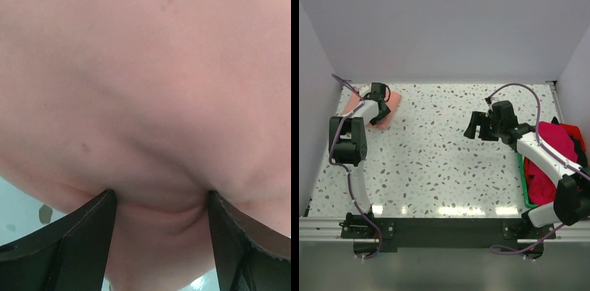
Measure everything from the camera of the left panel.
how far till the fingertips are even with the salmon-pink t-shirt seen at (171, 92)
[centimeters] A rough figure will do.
Something like 4 centimeters.
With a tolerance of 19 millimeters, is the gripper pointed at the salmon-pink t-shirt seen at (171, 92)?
Nope.
